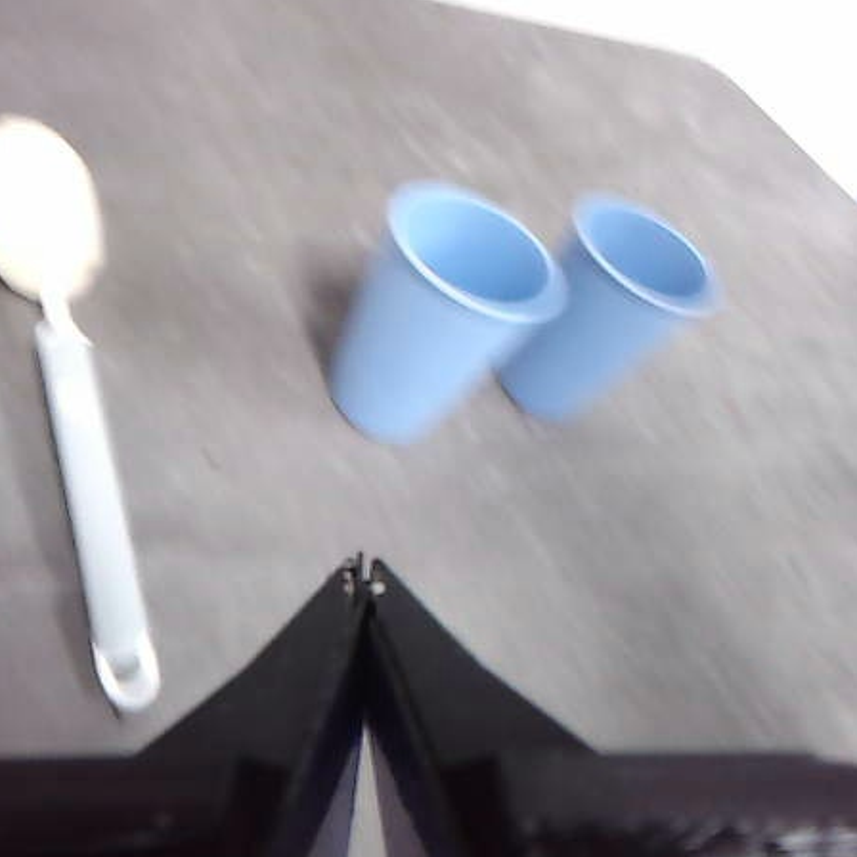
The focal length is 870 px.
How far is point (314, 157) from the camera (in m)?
0.588
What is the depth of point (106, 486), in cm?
33.9
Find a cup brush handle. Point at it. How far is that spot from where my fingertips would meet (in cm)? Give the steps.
Where the fingertips would meet: at (361, 589), depth ≈ 13.3 cm
Cup brush handle: at (125, 657), depth ≈ 30.6 cm
Forward = object depth − fingertip depth = 30.6 − 13.3 = 17.3 cm
Right of the fingertips ≈ -8.3 cm
Down from the fingertips ≈ 5.9 cm
Straight-line distance = √(forward² + right² + down²) = √(17.3² + (-8.3)² + 5.9²) = 20.1 cm
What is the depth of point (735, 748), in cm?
40.2
